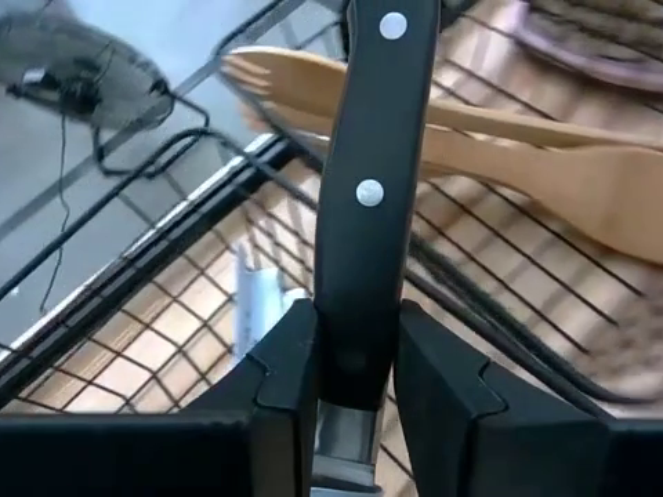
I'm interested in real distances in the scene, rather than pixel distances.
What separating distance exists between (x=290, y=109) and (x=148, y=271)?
0.173 meters

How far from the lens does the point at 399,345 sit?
9.3 cm

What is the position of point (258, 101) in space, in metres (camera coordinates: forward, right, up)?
(0.273, -0.045, 0.090)

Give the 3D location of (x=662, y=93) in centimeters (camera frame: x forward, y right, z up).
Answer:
(33.0, 23.8, 11.2)

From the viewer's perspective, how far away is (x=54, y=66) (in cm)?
129.8

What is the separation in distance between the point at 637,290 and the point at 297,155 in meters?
0.254

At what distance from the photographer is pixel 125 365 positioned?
32.1 cm

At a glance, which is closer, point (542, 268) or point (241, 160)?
point (542, 268)

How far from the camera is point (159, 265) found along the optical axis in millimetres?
346

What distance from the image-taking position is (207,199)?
357 millimetres

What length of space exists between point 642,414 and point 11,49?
1.675m

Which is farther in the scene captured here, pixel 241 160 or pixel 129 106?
pixel 129 106

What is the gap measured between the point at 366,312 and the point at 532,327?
221 mm

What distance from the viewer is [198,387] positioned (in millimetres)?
302

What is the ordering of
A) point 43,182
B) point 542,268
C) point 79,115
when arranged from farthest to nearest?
point 43,182
point 79,115
point 542,268

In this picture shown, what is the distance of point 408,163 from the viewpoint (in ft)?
0.314

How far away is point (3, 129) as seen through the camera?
192.4cm

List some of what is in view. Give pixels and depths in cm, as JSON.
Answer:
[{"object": "black-handled knife", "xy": [368, 195], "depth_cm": 9.6}]
